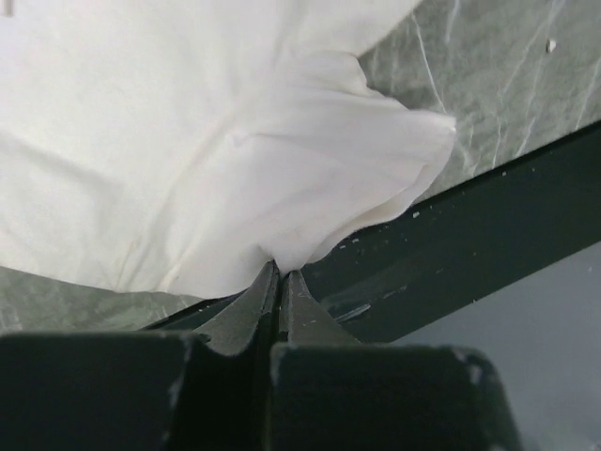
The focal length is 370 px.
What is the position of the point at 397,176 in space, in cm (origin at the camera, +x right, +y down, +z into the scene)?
(6.5, -3.4, 24.4)

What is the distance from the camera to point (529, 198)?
308mm

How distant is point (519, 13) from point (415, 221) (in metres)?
0.156

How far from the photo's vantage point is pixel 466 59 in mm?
247

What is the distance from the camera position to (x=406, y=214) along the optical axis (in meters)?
0.287

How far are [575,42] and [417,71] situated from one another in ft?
0.399

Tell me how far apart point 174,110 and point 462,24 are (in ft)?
0.630

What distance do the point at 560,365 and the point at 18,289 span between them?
536mm

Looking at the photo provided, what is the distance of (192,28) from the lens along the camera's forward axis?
0.205 meters

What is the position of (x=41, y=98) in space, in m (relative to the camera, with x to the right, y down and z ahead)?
(-0.144, -0.072, 0.203)

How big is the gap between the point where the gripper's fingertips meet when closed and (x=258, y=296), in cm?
4.5

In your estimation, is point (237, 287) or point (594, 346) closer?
point (237, 287)

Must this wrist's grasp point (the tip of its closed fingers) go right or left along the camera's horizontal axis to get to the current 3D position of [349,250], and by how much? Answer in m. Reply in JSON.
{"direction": "right", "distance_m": 0.046}

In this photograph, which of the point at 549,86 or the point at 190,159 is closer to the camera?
the point at 190,159

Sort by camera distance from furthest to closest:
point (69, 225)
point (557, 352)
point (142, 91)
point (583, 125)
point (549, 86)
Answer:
1. point (557, 352)
2. point (583, 125)
3. point (549, 86)
4. point (69, 225)
5. point (142, 91)

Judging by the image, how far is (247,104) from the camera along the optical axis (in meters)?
0.226

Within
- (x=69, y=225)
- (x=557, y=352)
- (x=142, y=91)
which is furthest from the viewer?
(x=557, y=352)

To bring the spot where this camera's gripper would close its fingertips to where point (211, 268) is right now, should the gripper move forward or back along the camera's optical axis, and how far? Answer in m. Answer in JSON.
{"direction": "forward", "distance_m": 0.103}

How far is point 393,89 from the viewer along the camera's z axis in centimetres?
24.5

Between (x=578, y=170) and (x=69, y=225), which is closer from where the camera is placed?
(x=69, y=225)

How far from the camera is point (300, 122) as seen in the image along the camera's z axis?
229 mm

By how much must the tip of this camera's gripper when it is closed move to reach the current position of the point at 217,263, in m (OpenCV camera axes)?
(-0.050, 0.007, 0.101)

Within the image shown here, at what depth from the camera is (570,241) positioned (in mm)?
339

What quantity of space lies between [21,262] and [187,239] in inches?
4.23

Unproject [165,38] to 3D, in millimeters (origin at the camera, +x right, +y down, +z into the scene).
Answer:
(-75, -106, 204)

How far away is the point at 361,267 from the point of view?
0.299 metres

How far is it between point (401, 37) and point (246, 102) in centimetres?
10.7
